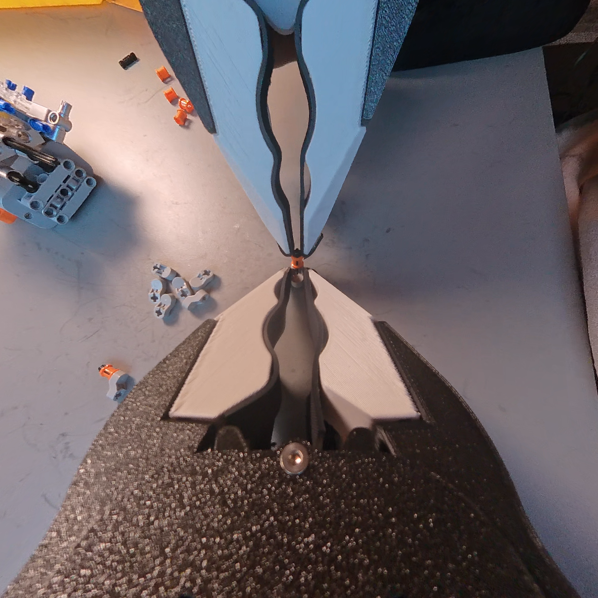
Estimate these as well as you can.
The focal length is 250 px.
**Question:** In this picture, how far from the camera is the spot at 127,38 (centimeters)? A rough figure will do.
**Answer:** About 22 cm from the camera.

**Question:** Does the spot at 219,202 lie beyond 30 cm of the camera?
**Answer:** No

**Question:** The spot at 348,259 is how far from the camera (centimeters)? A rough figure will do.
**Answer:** About 16 cm from the camera.

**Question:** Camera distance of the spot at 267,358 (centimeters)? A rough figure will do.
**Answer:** About 8 cm.

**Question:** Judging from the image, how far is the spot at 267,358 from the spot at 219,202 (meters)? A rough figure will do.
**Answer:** Approximately 0.13 m.

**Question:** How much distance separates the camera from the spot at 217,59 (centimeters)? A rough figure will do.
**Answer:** Around 9 cm.

